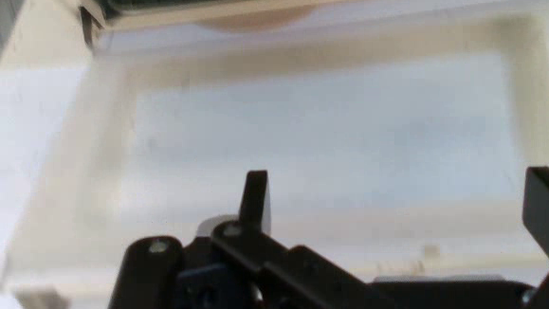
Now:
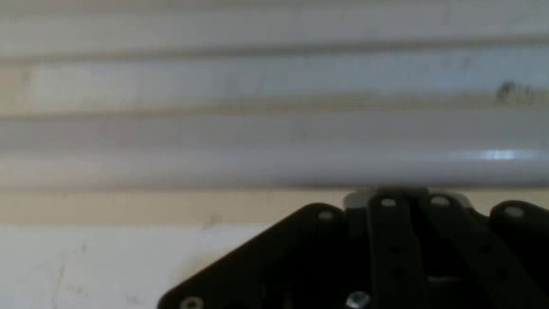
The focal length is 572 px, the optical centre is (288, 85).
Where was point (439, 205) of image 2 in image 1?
on the gripper
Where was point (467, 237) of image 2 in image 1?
on the gripper
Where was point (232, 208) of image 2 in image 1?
out of view
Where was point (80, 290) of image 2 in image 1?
out of view
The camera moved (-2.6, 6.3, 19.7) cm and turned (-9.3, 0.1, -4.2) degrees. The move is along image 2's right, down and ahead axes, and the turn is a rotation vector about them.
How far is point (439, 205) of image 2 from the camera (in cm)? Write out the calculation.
Match in image 1: it moves with the camera, so can't triangulate
Depth: about 13.4 cm
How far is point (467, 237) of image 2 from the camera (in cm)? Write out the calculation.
Match in image 1: it moves with the camera, so can't triangulate
Depth: about 11.6 cm
